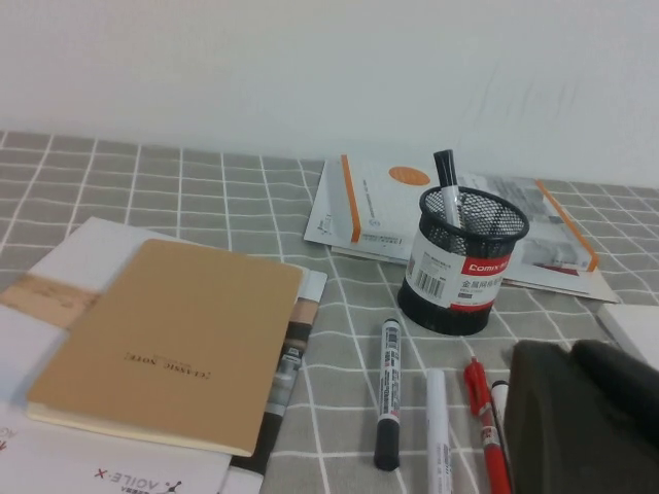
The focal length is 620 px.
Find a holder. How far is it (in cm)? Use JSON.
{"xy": [460, 268], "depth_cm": 50.6}
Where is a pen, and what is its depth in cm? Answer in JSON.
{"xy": [448, 184], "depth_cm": 52.2}
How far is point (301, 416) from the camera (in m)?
0.43
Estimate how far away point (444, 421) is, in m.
0.43
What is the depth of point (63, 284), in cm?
51.2
